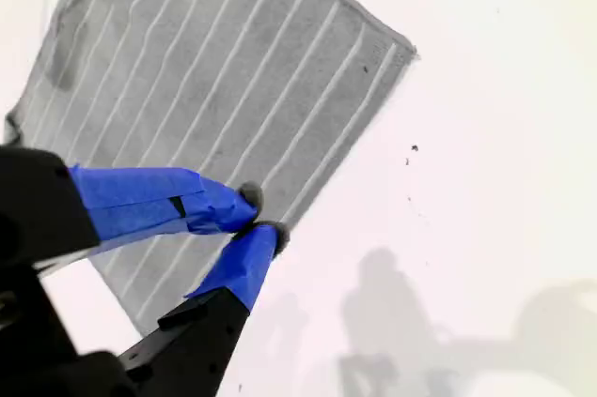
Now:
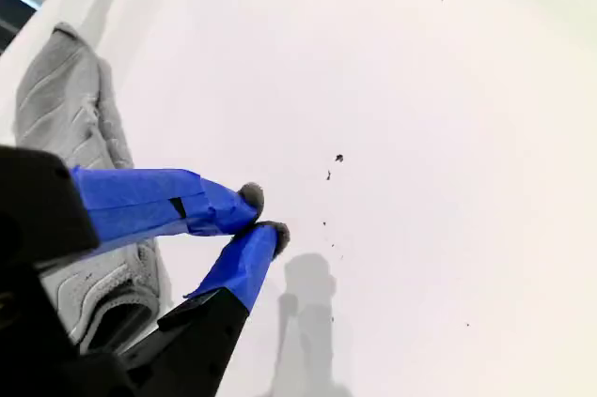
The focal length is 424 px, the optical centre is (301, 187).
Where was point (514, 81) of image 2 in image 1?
[559, 105]
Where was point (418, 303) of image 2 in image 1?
[487, 260]
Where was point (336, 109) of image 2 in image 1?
[410, 109]
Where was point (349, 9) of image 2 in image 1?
[412, 8]
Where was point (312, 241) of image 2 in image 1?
[403, 216]
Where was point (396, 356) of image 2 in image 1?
[473, 290]
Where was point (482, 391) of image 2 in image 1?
[529, 309]
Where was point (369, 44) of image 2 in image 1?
[436, 50]
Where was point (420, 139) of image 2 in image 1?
[485, 144]
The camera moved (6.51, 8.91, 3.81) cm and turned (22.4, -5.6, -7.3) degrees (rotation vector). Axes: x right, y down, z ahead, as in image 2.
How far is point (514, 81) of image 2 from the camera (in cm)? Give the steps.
In image 1: (559, 105)
Lens distortion: small
Corrected for the turn = (559, 105) rotated by (-22.4, 5.6, 7.3) degrees = (623, 312)
Parallax in y = 312 - 81 = 231 px
Pixels from centre = 312 - 187 = 125 px
Depth = (focal length · move down - pixels from centre · move ahead) / parallax = (424 · 8.91 - 125 · 3.81) / 231 = (3777.84 - 476.25) / 231 = 3301.59 / 231 = 14.3 cm
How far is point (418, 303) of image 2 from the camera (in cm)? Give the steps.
In image 1: (487, 260)
Lens distortion: small
Corrected for the turn = (487, 260) rotated by (-22.4, 5.6, 7.3) degrees = (554, 498)
Parallax in y = 498 - 303 = 195 px
Pixels from centre = 498 - 187 = 311 px
Depth = (focal length · move down - pixels from centre · move ahead) / parallax = (424 · 8.91 - 311 · 3.81) / 195 = (3777.84 - 1184.91) / 195 = 2592.93 / 195 = 13.3 cm
